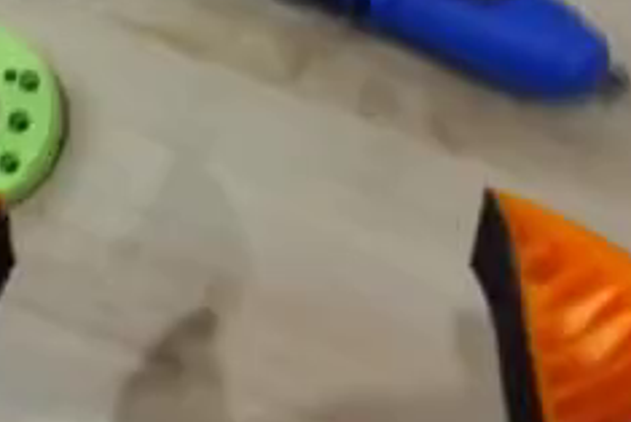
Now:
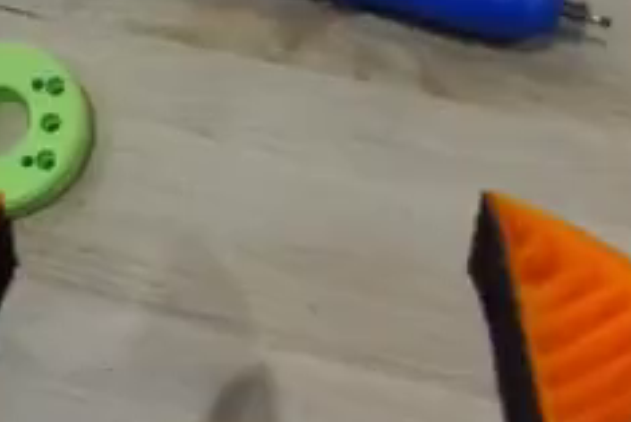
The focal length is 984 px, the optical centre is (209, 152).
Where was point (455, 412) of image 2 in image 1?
out of view
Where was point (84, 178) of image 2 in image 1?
[48, 187]
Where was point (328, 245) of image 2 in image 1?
[305, 299]
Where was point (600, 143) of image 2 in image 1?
[612, 229]
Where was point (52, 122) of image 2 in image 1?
[20, 120]
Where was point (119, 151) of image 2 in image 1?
[90, 162]
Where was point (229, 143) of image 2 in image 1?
[213, 169]
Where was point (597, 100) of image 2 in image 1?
[617, 181]
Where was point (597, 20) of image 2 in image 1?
out of view
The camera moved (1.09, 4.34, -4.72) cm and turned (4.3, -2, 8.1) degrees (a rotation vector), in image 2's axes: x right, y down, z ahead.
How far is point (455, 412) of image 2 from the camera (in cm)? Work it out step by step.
In image 1: out of view, so can't triangulate
Depth by eye ~ 43.8 cm
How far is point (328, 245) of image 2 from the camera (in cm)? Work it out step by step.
In image 1: (305, 299)
Lens distortion: small
Corrected for the turn = (305, 299) rotated by (-4.3, 2, -8.1) degrees = (367, 358)
Shift in y = 358 - 245 = 113 px
Pixels from centre = 358 - 152 = 206 px
Depth = (focal length * move down - pixels from centre * move ahead) / shift = (984 * 4.34 - 206 * (-4.72)) / 113 = (4270.56 - (-972.32)) / 113 = 5242.88 / 113 = 46.4 cm
